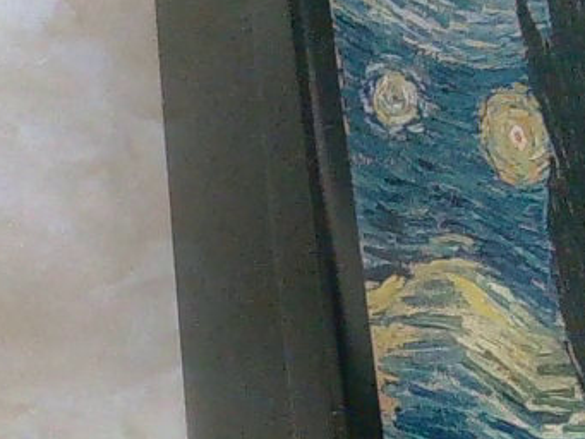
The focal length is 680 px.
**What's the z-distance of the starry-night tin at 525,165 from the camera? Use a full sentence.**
Relative to the camera, the starry-night tin at 525,165 sits at a depth of 4.0 inches.

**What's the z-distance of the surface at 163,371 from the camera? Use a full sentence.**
Relative to the camera, the surface at 163,371 sits at a depth of 6.3 inches.

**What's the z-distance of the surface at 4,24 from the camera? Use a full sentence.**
Relative to the camera, the surface at 4,24 sits at a depth of 6.4 inches.

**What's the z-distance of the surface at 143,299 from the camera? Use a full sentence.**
Relative to the camera, the surface at 143,299 sits at a depth of 6.3 inches.

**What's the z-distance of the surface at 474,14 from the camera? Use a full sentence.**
Relative to the camera, the surface at 474,14 sits at a depth of 4.1 inches.

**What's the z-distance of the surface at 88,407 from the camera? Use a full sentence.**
Relative to the camera, the surface at 88,407 sits at a depth of 5.9 inches.

